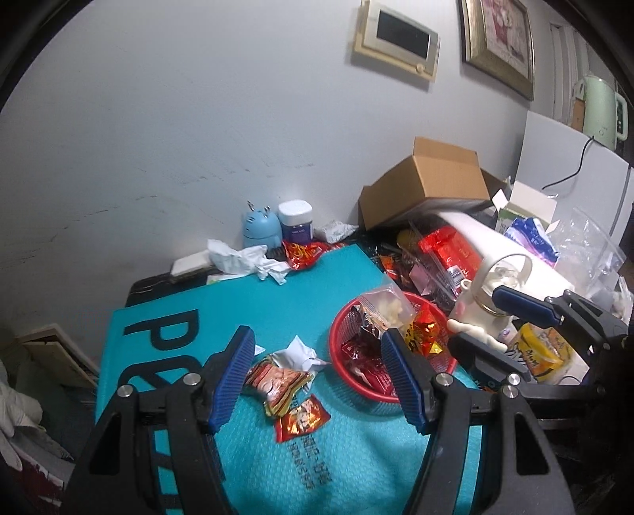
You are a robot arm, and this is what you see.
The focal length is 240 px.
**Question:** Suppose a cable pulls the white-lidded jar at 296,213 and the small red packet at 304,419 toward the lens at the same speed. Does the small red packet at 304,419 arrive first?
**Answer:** yes

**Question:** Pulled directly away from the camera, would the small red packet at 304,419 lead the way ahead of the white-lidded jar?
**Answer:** no

